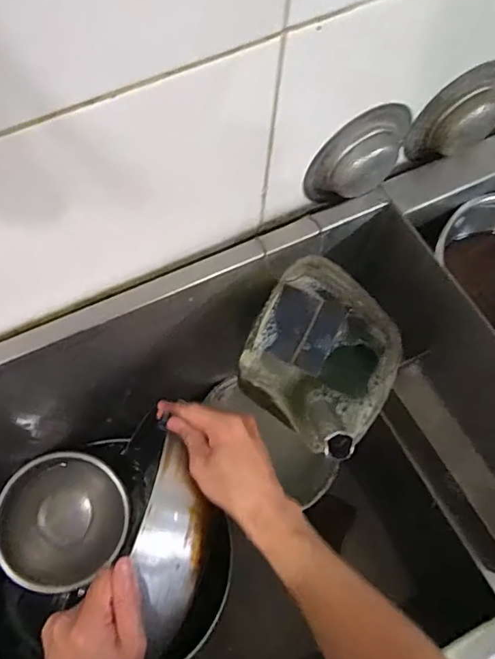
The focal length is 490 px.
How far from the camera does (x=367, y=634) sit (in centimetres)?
36.2

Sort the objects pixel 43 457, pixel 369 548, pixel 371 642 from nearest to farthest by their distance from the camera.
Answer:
1. pixel 371 642
2. pixel 43 457
3. pixel 369 548

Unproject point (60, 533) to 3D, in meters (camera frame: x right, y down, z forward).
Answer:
(-0.234, 0.255, 0.606)

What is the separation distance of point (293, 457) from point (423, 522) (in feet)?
0.577

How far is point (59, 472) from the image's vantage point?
62.1 cm

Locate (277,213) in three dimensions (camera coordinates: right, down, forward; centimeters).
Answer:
(2.8, -11.0, 46.5)

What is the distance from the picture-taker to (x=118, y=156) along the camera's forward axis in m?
0.303

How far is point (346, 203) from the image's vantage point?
1.521 feet

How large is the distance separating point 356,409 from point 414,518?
27.4 cm

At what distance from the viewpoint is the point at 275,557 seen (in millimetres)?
399

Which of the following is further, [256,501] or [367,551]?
[367,551]

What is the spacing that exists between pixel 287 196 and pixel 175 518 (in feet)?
0.982

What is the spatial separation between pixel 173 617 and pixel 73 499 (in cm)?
27.1

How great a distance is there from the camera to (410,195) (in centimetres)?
47.3

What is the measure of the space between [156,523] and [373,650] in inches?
7.22

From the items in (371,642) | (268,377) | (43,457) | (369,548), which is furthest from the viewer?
(369,548)

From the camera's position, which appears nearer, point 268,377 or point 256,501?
point 256,501

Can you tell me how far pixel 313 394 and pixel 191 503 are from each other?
0.146 meters

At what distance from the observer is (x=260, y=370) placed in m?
0.459

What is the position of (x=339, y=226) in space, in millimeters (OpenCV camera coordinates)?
(85, -96, 460)

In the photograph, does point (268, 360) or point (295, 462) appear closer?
point (268, 360)

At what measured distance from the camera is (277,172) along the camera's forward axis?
1.348ft

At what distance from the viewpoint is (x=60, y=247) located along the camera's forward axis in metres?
0.362
